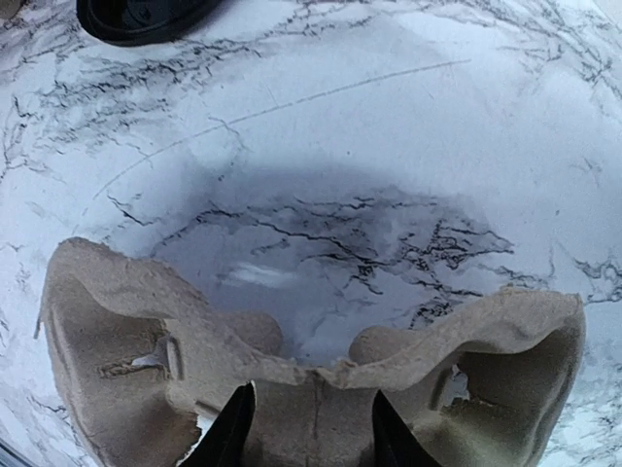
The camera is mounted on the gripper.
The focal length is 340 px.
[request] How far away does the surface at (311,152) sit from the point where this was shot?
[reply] 13.2 cm
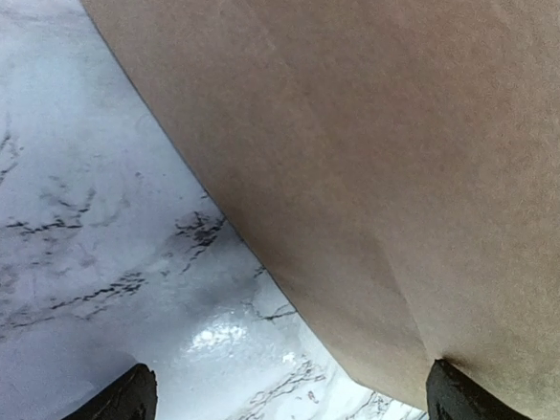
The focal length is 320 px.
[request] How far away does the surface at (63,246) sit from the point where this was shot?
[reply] 8.0 cm
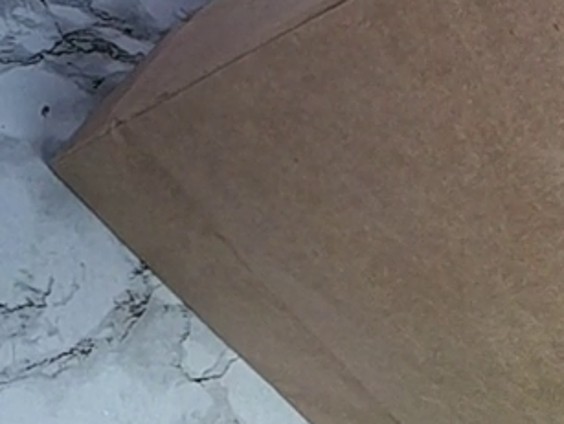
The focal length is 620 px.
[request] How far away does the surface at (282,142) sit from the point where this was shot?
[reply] 18.3 cm
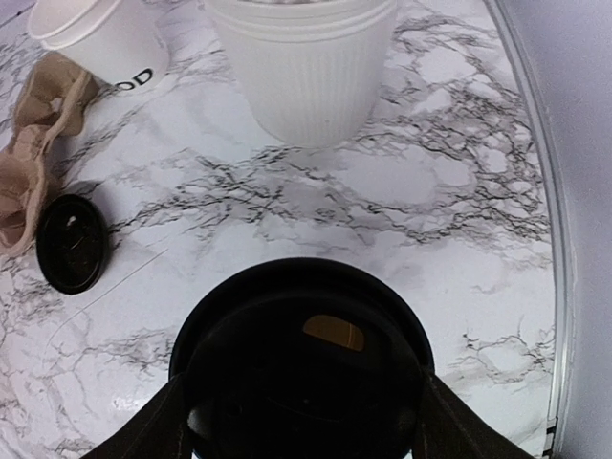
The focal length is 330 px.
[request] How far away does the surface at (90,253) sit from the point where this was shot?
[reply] 25.9 cm
